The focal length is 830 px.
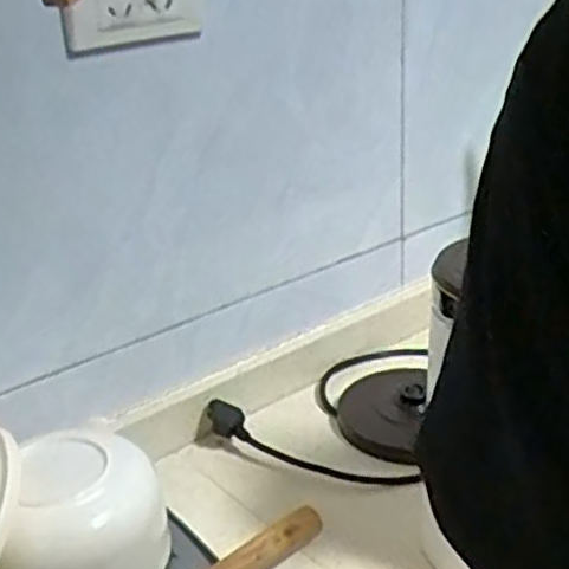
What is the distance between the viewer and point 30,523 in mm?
523

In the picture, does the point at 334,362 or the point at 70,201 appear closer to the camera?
the point at 70,201

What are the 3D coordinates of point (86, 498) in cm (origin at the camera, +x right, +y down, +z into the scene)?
(-13.3, 14.4, 55.9)

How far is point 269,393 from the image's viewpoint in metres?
0.81

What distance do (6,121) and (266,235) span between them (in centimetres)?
27.4

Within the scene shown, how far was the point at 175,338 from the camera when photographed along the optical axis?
727 millimetres

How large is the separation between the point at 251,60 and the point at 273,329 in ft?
0.84

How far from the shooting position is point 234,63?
0.70 meters

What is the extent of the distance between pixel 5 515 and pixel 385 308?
49.2cm

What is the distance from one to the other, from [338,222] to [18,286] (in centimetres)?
34.3

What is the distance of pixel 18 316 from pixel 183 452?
0.21 meters

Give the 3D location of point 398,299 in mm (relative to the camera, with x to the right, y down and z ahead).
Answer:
(123, 17, 909)

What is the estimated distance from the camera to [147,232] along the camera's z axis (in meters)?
0.69

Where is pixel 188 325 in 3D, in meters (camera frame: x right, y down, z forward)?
(-0.085, 0.037, 0.735)

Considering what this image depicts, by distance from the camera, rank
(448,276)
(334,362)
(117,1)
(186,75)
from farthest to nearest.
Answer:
1. (334,362)
2. (186,75)
3. (117,1)
4. (448,276)

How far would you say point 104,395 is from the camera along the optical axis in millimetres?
686

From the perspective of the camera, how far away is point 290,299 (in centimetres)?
81.8

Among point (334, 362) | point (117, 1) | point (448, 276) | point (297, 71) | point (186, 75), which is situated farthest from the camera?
point (334, 362)

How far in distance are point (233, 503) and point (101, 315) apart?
0.19 meters

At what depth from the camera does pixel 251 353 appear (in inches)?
31.41

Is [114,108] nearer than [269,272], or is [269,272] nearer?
[114,108]

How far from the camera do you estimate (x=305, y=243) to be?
2.685 feet

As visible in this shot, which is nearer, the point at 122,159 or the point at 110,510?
the point at 110,510
